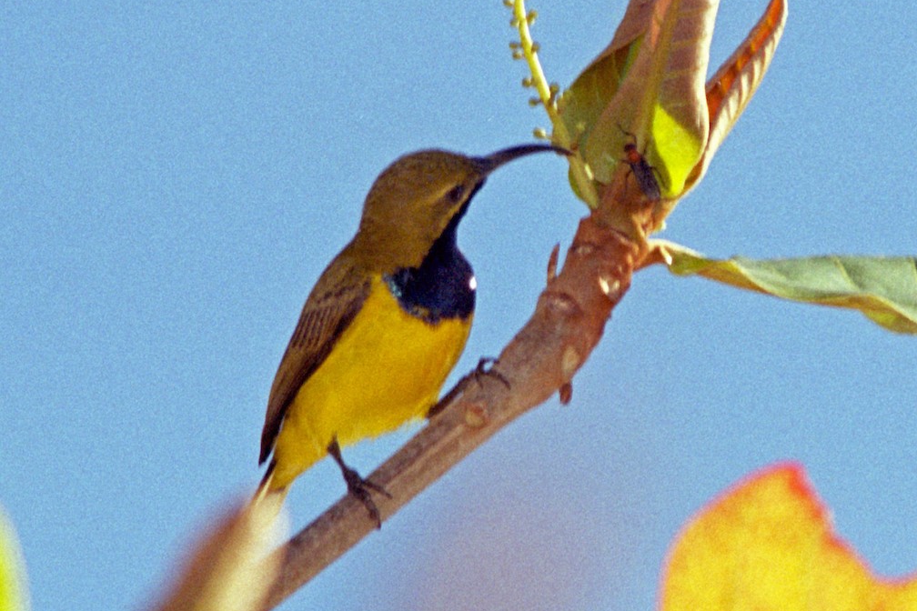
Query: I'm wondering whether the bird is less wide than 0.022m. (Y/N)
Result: N
